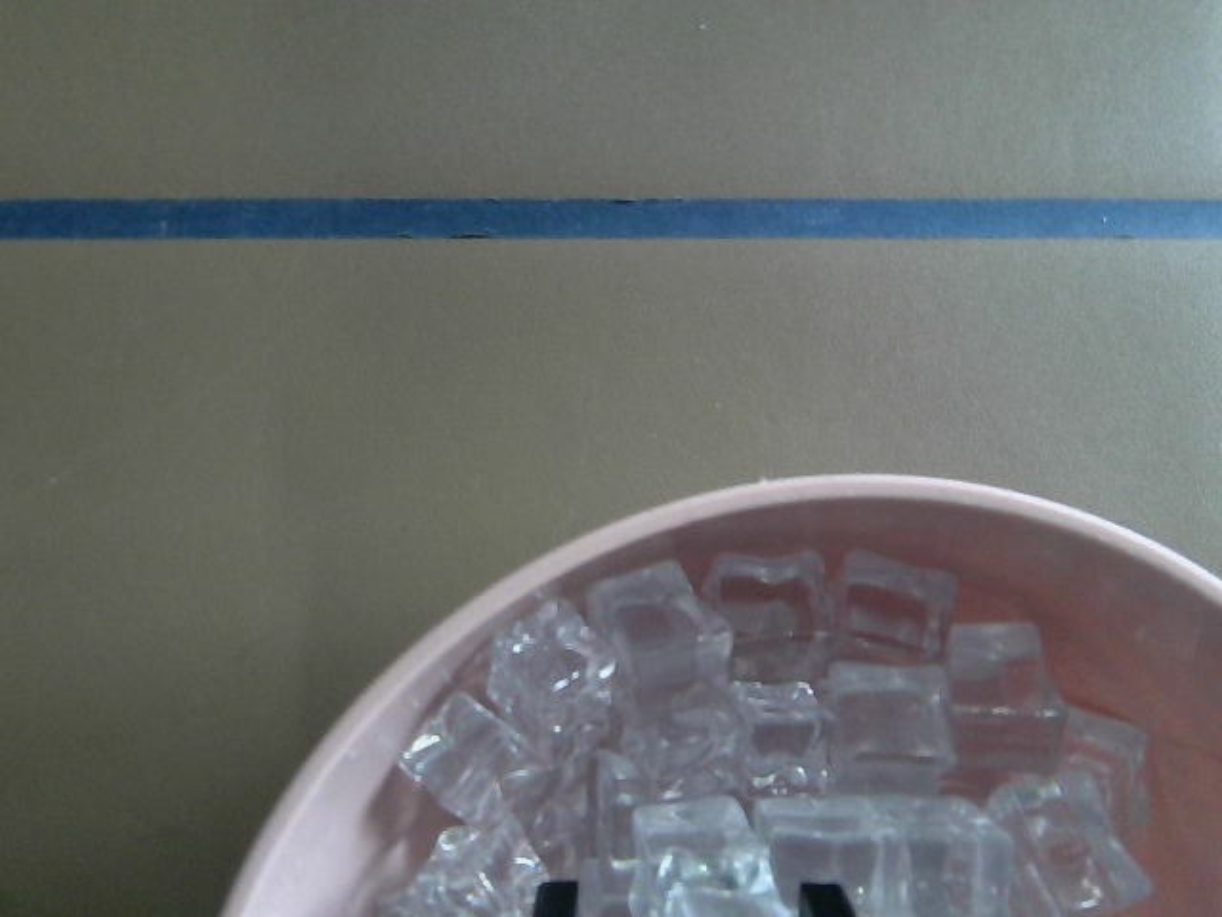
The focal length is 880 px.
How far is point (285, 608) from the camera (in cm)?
22.5
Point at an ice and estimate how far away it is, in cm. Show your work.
Pixel: (892, 606)
Edge pixels: (834, 600), (948, 625)
Apparent size = √((948 − 834)² + (625 − 600)²) = 117 px
Real size ≈ 2.3 cm
Depth = focal length × real size / apparent size = 880 × 2.3 / 117 = 17.3 cm
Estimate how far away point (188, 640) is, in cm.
22.4
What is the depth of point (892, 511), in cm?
14.3
